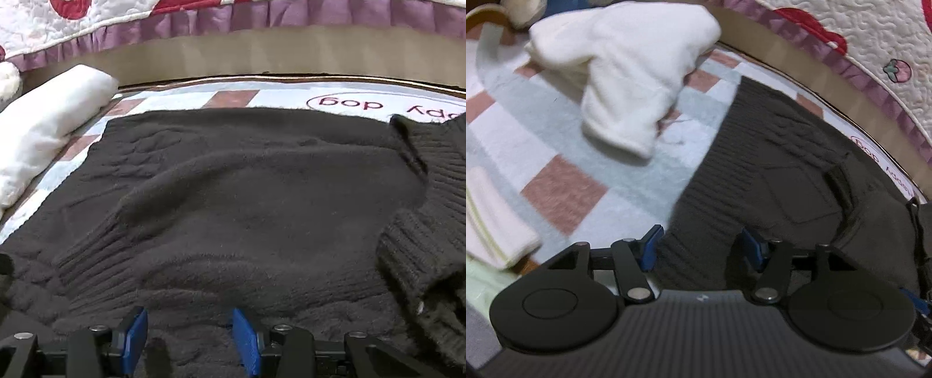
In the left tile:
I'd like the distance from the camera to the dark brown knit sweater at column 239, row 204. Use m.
about 0.222 meters
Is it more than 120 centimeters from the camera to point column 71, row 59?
no
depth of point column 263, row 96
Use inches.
about 18.3 inches
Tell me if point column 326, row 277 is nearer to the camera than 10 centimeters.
no
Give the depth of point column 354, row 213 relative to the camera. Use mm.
about 206 millimeters
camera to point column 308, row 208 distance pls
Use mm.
about 214 millimeters
